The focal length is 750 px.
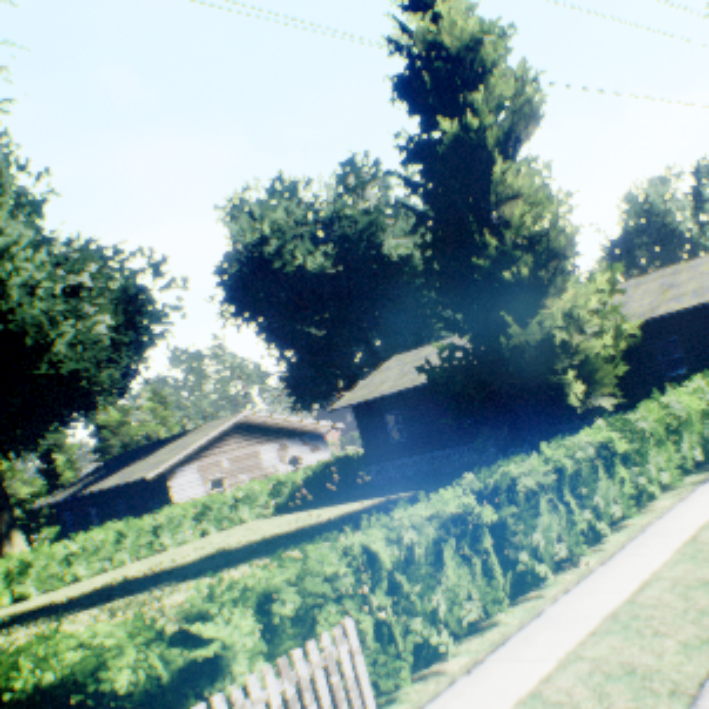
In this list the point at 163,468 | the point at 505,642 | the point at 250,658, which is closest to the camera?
the point at 250,658

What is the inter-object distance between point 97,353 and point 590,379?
943 inches

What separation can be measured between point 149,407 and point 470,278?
167ft

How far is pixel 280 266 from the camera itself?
55.2m

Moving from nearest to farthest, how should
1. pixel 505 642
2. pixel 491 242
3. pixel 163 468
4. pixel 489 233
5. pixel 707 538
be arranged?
pixel 505 642 → pixel 707 538 → pixel 491 242 → pixel 489 233 → pixel 163 468

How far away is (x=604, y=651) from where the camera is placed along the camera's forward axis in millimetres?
8126

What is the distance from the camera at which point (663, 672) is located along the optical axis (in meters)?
7.11

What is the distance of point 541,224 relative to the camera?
2742cm

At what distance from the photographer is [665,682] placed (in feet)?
22.6

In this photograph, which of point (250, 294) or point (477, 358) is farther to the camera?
point (250, 294)

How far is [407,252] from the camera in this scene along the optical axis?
5224 centimetres

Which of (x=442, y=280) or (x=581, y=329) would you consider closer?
(x=581, y=329)

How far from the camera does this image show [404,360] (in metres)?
42.3

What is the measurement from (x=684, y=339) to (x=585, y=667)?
75.9ft

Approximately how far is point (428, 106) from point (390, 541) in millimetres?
23390

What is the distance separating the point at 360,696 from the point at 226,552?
21513 mm

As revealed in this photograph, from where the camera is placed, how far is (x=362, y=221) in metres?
53.1

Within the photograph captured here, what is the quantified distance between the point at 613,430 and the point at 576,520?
3.21m

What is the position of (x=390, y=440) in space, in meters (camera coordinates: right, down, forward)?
(2.09, 4.47, 38.92)

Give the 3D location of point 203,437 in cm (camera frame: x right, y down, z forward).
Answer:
(-790, 462, 4256)

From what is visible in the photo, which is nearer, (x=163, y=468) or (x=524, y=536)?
(x=524, y=536)

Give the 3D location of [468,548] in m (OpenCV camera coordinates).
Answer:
(1.68, 2.80, 10.57)

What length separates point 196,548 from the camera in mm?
33570
